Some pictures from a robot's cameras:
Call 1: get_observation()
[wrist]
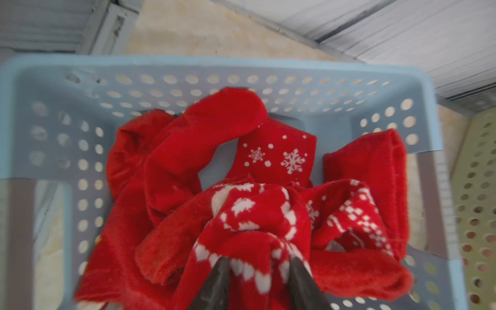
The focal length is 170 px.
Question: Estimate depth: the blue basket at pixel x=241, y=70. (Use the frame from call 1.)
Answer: Around 12.5 cm

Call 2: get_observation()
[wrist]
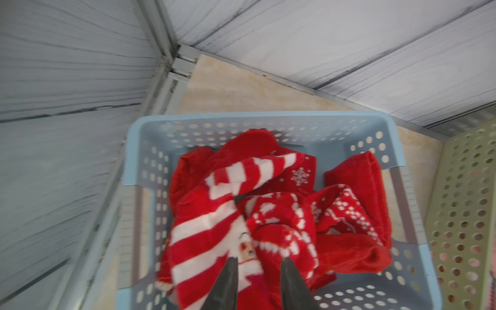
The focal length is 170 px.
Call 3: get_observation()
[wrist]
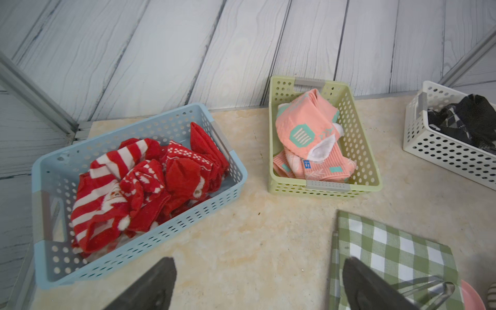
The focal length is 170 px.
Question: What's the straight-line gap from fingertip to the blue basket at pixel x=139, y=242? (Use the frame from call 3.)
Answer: Around 23.7 cm

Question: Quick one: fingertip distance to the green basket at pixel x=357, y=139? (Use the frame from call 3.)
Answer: Around 38.8 cm

